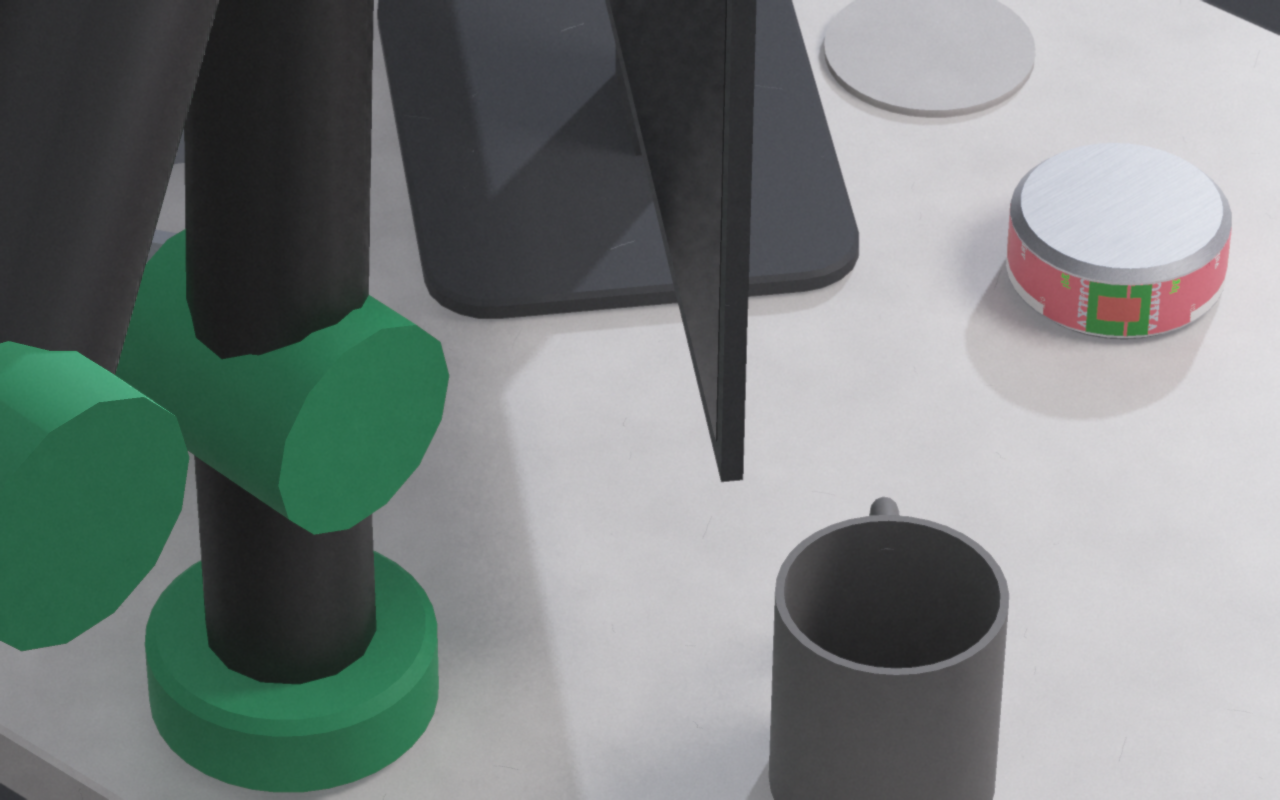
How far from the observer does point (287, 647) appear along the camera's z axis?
1695mm

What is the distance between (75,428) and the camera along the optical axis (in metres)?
1.32

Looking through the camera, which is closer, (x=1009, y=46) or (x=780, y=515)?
(x=780, y=515)

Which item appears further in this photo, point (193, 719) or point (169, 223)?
point (169, 223)

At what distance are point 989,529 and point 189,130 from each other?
385 mm

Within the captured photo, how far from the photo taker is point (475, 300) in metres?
1.90

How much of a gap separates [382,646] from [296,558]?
0.07 meters

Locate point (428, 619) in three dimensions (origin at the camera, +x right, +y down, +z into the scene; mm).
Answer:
(-73, 76, 1733)

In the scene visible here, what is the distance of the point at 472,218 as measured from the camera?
1.94 metres

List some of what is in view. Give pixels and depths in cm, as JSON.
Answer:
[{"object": "coaster", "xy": [930, 55], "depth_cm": 203.2}]

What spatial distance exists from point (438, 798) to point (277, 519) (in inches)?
4.88

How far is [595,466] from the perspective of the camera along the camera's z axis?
6.055 ft

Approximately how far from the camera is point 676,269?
1.79 metres

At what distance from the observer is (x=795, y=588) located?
169.0cm

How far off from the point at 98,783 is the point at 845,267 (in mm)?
382

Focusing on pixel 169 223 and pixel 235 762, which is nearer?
pixel 235 762

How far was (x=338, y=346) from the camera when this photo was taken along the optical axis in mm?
1605

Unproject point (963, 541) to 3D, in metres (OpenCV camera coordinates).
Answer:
(0.109, 0.048, 1.687)
